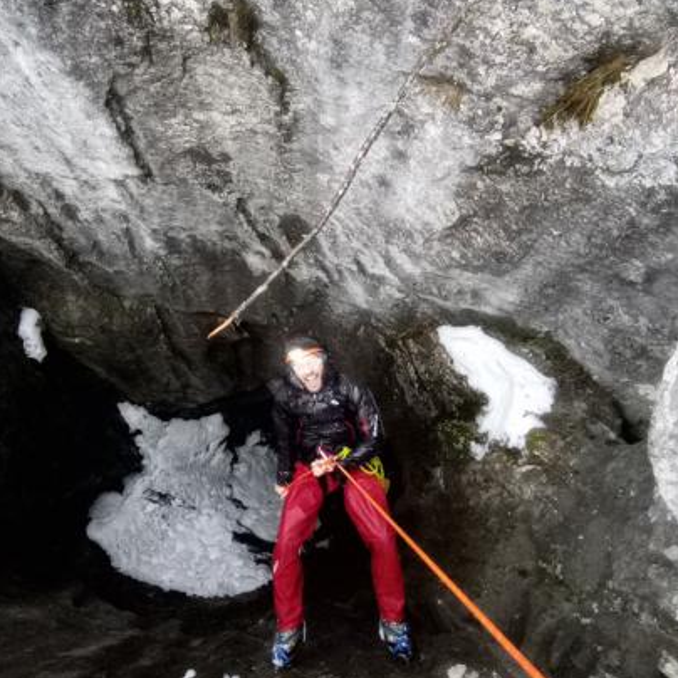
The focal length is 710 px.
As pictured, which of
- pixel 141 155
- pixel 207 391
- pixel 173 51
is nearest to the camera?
pixel 173 51

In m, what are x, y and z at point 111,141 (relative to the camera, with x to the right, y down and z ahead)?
(-1.94, -1.67, 6.07)

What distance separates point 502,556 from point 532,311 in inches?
89.0

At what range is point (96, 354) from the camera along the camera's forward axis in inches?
374

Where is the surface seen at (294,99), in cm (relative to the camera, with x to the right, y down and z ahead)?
(-34, -178, 545)

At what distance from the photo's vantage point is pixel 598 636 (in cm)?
555

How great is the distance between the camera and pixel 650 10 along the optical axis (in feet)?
13.1

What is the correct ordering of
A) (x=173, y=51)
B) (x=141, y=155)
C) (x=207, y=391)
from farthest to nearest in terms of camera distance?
(x=207, y=391), (x=141, y=155), (x=173, y=51)

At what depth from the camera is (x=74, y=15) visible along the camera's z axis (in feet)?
16.2

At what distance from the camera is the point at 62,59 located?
522 centimetres

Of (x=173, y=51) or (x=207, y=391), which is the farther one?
(x=207, y=391)

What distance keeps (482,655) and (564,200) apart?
3.48 meters

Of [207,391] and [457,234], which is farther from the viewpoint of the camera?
[207,391]

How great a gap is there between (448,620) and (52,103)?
5532mm

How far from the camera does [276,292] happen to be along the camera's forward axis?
8.16 meters

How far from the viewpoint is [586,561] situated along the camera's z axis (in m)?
5.93

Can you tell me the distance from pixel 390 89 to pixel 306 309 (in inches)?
140

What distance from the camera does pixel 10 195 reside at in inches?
274

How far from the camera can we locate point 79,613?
7.96 metres

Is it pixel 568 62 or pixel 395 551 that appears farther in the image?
pixel 395 551

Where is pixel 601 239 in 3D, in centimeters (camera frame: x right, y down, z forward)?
(176, -66, 499)

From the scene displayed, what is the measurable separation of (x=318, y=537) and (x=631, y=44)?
275 inches

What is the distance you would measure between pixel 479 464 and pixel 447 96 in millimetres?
3595
